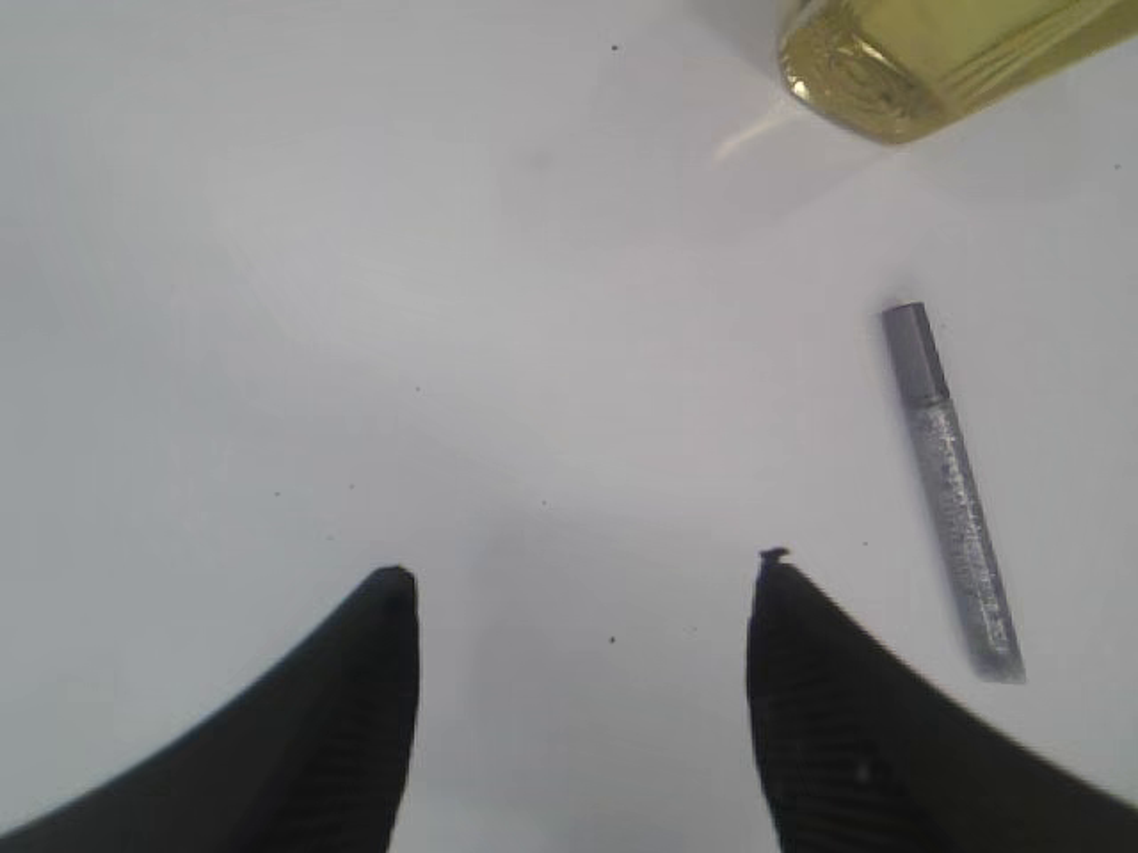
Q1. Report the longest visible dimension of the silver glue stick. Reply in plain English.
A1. The overall length of the silver glue stick works out to 12.5cm.

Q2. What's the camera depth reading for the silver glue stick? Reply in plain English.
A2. The distance between the lens and the silver glue stick is 28.0cm.

